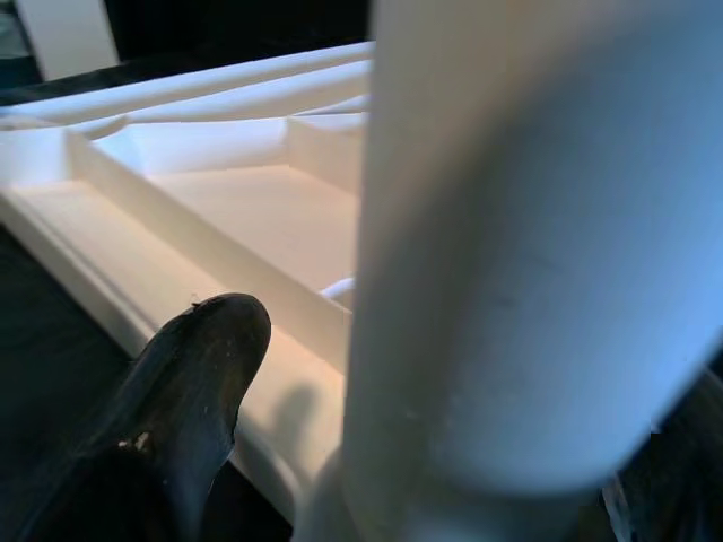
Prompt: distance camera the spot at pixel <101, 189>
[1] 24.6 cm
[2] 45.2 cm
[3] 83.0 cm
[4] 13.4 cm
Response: 1

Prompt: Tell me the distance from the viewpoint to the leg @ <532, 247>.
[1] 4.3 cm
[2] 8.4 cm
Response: 1

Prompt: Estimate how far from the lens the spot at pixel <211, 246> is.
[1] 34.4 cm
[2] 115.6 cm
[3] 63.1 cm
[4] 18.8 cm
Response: 4

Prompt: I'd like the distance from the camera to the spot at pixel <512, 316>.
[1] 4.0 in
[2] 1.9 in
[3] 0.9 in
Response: 2

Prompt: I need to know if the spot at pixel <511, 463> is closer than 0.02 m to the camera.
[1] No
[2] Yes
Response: 1

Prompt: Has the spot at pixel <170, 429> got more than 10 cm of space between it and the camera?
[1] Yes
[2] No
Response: 2

